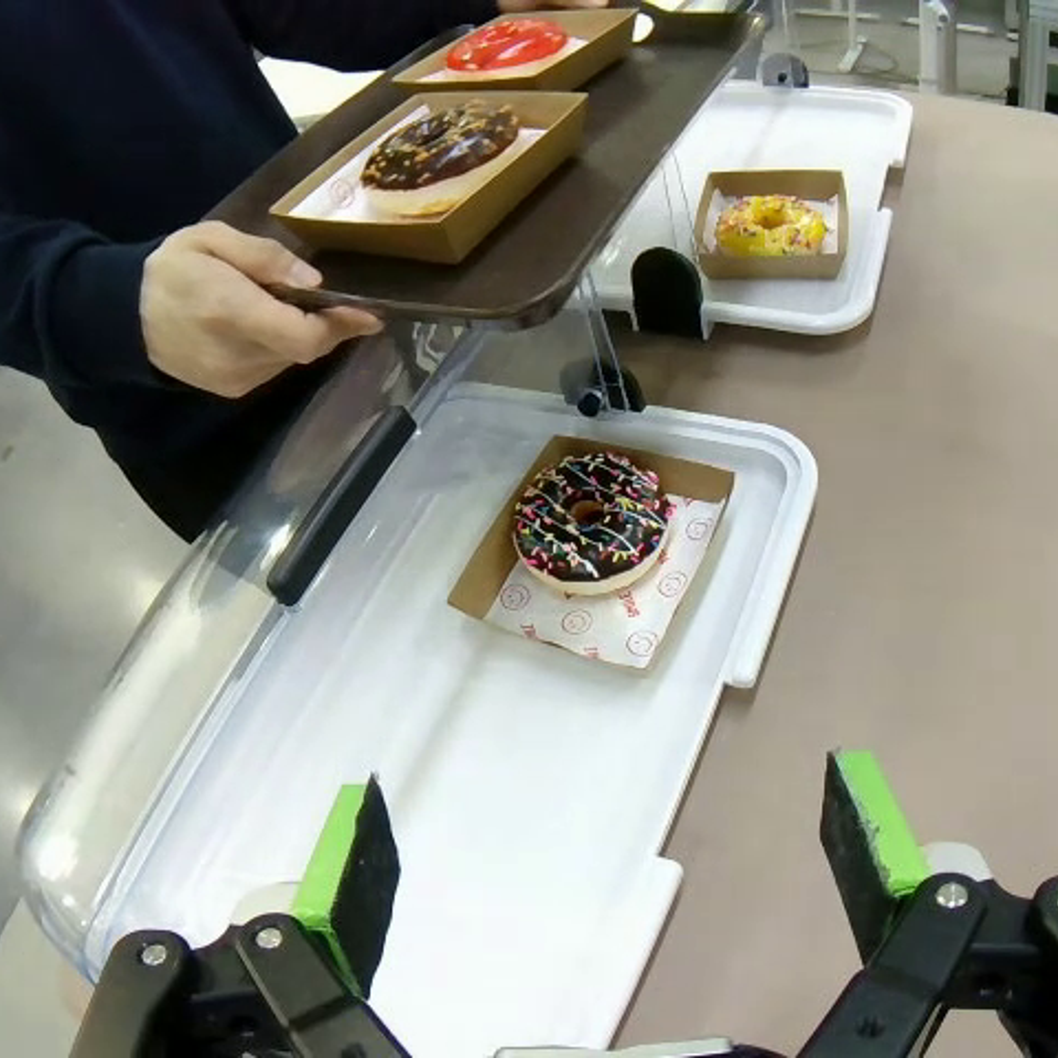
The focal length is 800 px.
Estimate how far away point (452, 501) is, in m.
0.542
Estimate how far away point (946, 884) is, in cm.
9.0
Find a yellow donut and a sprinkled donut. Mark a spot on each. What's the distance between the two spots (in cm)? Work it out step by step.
Yellow donut: pixel (761, 225), depth ≈ 63.9 cm
Sprinkled donut: pixel (591, 516), depth ≈ 46.9 cm
Gap in the image plane ≈ 29.5 cm
Depth gap = 63.9 - 46.9 = 17.0 cm
Distance = √(gap in the image plane² + depth gap²) = √(29.5² + 17.0²) = 34.0 cm
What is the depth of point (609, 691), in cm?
43.9
